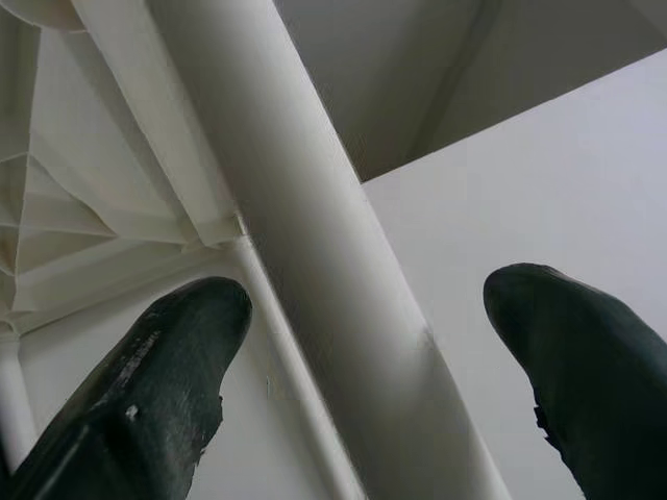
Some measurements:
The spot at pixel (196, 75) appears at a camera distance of 9.1 centimeters.
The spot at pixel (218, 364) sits 8.0 centimeters from the camera.
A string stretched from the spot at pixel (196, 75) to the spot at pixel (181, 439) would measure 7.2 centimeters.
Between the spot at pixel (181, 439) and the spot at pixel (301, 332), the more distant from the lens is the spot at pixel (301, 332).
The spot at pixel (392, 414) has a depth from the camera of 7.6 centimeters.
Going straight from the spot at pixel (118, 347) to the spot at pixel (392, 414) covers 4.9 centimeters.
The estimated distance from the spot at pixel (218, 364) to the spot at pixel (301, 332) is 1.8 centimeters.
